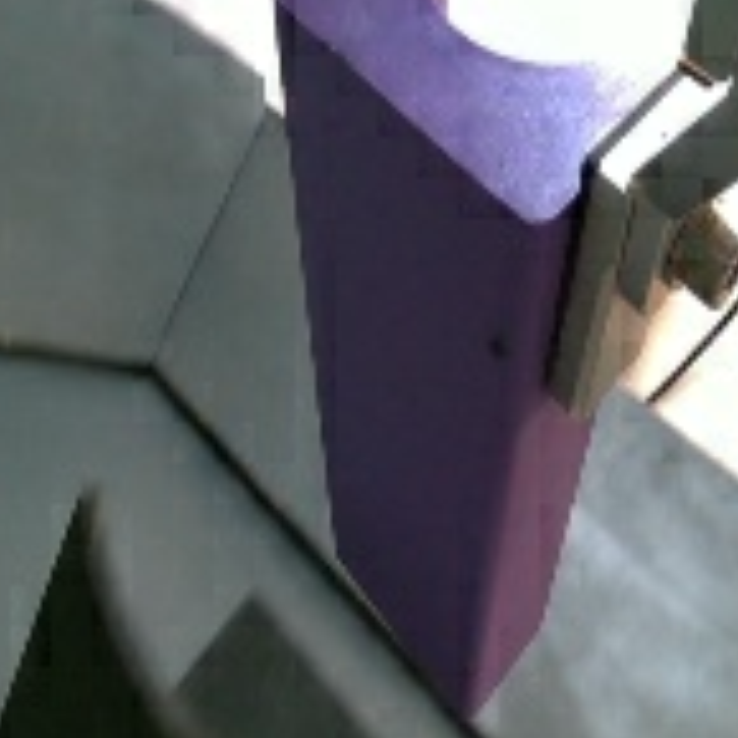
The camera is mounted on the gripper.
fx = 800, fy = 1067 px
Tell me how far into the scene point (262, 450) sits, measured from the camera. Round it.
I'd say 19 in.

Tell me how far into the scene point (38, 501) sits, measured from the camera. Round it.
I'd say 14 in.

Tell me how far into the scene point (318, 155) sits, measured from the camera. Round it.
I'd say 5 in.

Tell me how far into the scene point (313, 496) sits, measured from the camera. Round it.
I'd say 18 in.

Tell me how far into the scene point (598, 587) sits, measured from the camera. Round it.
I'd say 17 in.

